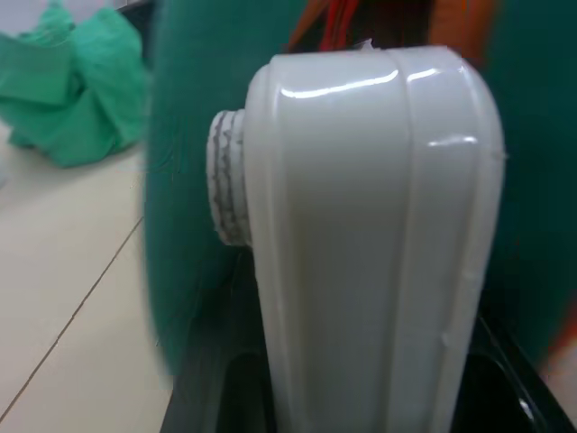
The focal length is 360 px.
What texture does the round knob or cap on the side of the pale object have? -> Ridged
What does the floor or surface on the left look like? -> It is a pale, smooth surface with a thin dark line running across it.
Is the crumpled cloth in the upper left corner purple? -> No, it's green.
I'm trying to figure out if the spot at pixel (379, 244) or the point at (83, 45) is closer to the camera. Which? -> spot at pixel (379, 244)
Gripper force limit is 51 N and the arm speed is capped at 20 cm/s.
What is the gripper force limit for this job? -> 51 N
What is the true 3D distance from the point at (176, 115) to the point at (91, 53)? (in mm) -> 451
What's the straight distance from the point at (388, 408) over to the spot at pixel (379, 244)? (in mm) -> 27
